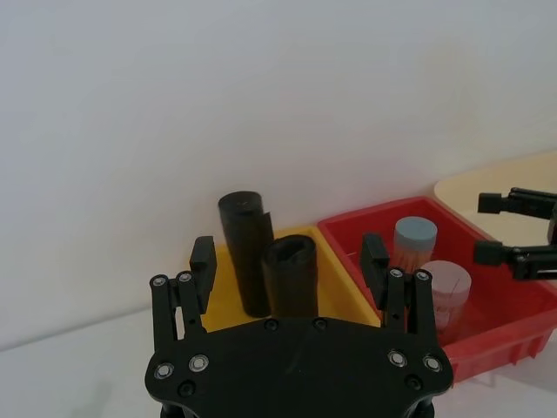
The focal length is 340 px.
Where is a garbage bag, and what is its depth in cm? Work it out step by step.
Pixel: (292, 279)
Edge pixels: (264, 277), (317, 276)
Span in pixels = √((317 − 264)² + (277 − 276)²) = 53 px
True span ≈ 4.5 cm
Depth = focal length × true span ÷ span in pixels = 340 × 4.5 ÷ 53 = 28.9 cm
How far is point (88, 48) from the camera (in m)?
0.307
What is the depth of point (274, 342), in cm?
11.1
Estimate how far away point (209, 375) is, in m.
0.102
